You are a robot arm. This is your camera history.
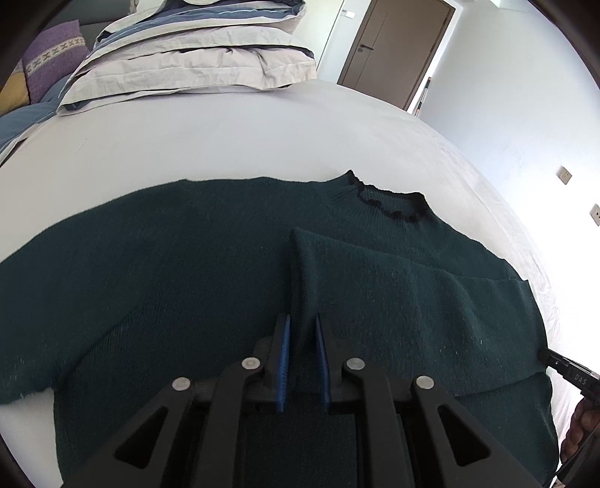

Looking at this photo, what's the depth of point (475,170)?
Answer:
~597 mm.
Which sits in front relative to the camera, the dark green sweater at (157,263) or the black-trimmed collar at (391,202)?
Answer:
The dark green sweater.
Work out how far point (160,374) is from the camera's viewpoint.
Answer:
~83 mm.
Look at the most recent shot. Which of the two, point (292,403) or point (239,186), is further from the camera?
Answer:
Point (239,186).
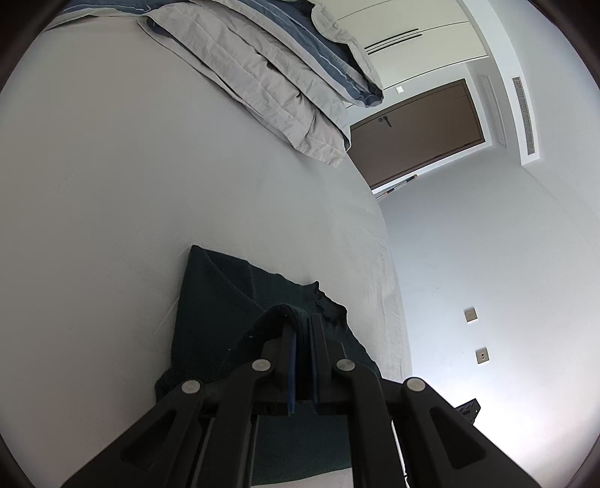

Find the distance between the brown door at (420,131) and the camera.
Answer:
~2114 mm.
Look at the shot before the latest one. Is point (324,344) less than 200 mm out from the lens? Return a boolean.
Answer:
True
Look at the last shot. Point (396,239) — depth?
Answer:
~2091 mm.
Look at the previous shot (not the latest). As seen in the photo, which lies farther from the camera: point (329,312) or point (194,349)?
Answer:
Point (329,312).
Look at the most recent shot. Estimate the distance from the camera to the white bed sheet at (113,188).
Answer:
~164 mm.
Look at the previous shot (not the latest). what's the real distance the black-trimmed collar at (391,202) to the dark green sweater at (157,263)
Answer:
~219 mm.
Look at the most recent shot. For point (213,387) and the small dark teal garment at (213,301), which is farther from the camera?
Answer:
The small dark teal garment at (213,301).
